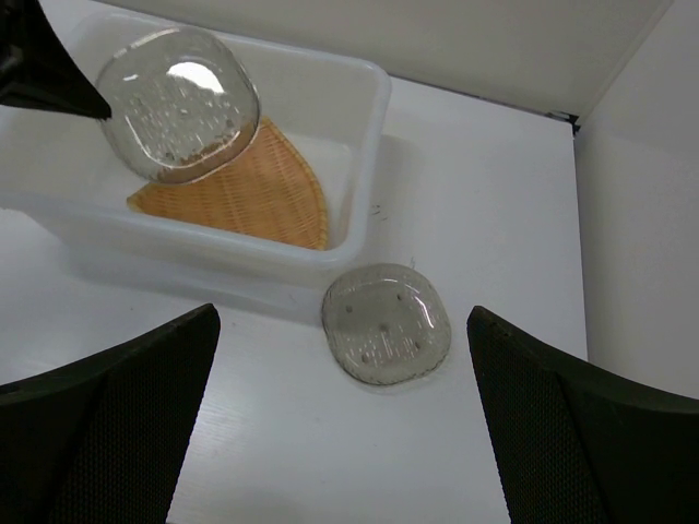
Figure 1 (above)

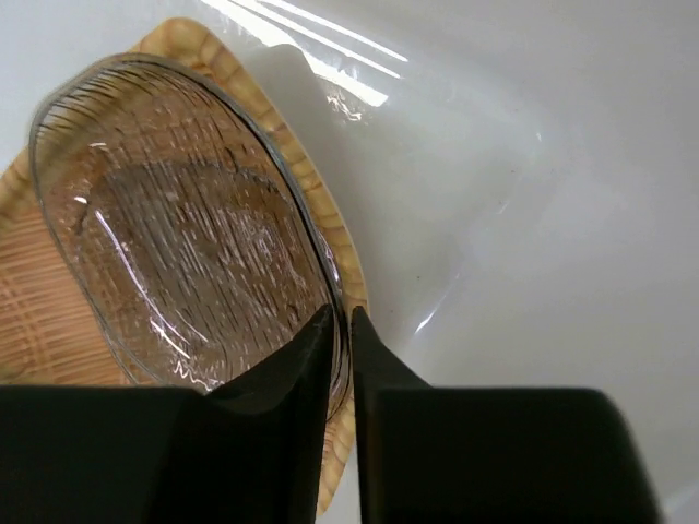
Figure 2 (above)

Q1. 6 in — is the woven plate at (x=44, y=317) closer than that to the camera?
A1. No

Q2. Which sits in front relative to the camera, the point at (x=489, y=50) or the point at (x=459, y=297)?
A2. The point at (x=489, y=50)

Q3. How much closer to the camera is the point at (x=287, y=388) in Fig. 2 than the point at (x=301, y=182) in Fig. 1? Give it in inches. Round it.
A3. 19 in

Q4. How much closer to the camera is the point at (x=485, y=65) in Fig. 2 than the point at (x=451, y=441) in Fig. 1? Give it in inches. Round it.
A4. 11 in

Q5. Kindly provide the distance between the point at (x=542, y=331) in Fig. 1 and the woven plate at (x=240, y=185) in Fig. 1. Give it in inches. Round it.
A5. About 17 in

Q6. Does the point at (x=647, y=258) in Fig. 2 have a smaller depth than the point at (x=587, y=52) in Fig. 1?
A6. Yes

